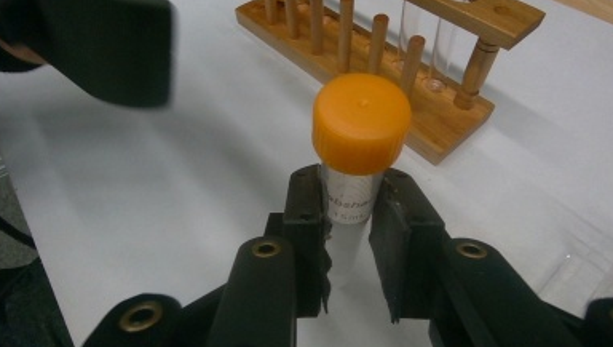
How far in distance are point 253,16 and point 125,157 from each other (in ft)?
0.57

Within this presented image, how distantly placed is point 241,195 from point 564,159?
22.6 cm

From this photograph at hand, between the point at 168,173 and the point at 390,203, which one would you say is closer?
the point at 390,203

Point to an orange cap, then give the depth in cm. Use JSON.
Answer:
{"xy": [361, 136], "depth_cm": 5.5}

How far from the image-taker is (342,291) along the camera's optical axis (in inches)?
7.46

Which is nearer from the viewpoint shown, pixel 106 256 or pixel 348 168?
pixel 348 168

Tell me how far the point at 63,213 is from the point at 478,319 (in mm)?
251

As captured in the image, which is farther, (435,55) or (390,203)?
(435,55)

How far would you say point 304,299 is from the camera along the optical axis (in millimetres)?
79

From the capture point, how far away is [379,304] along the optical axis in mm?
185

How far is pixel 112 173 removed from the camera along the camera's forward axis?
9.51 inches

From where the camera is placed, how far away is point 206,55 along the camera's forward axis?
31.8cm

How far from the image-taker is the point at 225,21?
35.0 centimetres

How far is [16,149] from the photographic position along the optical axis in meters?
0.26

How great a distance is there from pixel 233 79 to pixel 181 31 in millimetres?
94

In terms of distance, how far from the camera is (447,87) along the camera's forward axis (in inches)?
10.35

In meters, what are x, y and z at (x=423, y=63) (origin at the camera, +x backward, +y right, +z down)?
(-0.281, 0.096, -0.090)

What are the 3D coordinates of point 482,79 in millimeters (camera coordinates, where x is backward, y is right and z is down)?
(-227, 117, -63)
